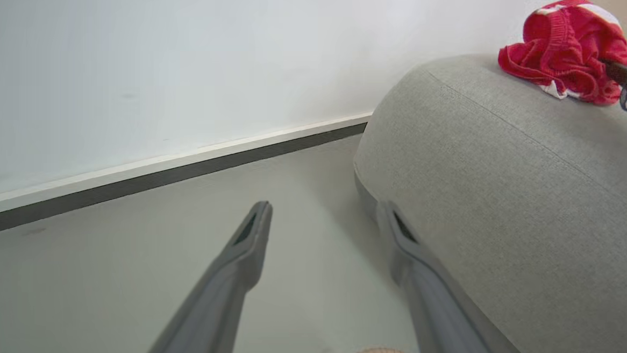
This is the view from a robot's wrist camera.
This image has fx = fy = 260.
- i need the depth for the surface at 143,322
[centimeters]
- 35.9 cm, roughly.
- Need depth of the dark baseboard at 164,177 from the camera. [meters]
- The depth is 0.532 m.
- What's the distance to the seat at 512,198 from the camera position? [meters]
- 0.305 m or so.
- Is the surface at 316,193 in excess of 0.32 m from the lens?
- Yep.
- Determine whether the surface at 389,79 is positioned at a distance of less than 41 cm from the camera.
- Nope.
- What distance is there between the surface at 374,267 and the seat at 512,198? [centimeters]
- 27.5 cm
